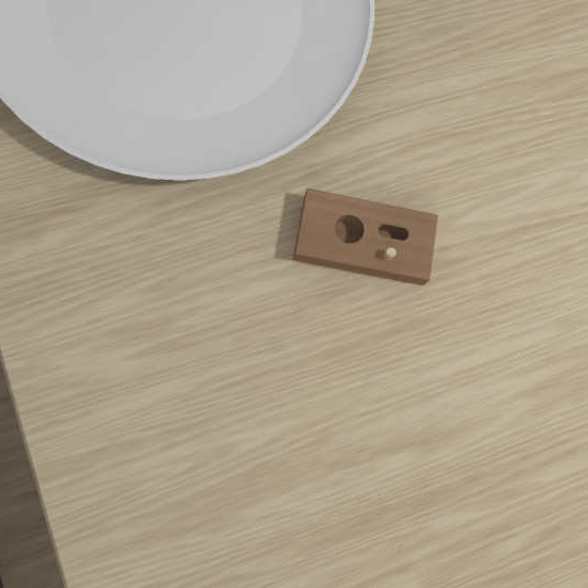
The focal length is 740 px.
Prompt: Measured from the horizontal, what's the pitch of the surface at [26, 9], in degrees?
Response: Roughly 14 deg.

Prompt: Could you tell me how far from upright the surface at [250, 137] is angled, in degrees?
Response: Roughly 73 deg.

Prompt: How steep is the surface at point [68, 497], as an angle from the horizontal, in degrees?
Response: Roughly 0 deg.

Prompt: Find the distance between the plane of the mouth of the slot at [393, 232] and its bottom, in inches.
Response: Roughly 0.5 in.

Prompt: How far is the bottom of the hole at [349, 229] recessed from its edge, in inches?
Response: Roughly 0.5 in.

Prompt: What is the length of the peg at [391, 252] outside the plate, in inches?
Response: Roughly 0.3 in.

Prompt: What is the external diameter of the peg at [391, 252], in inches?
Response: Roughly 0.2 in.

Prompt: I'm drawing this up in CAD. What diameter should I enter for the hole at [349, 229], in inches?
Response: Roughly 0.7 in.

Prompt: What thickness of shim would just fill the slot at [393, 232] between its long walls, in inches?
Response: Roughly 0.3 in.

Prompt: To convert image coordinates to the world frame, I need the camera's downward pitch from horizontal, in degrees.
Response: Roughly 77 deg.

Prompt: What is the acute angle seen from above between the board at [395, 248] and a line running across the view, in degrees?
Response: Roughly 10 deg.

